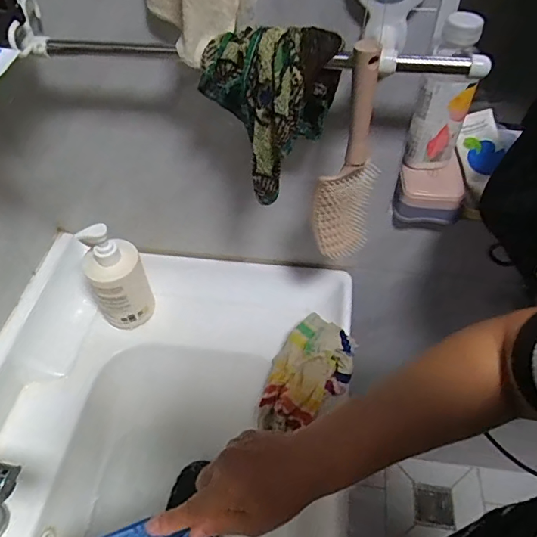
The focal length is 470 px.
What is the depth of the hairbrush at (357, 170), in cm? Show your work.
Edges: (374, 40), (330, 259)
True size across the view ≈ 23.9 cm
Size in the image = √((374 - 330)² + (259 - 40)²) = 223 px
Depth = focal length · true size / size in the image = 470 · 23.9 / 223 = 50.4 cm
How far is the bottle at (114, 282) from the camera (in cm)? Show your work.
Edges: (97, 223), (132, 329)
True size across the view ≈ 15.9 cm
Size in the image = √((132 - 97)² + (329 - 223)²) = 112 px
Depth = focal length · true size / size in the image = 470 · 15.9 / 112 = 66.7 cm
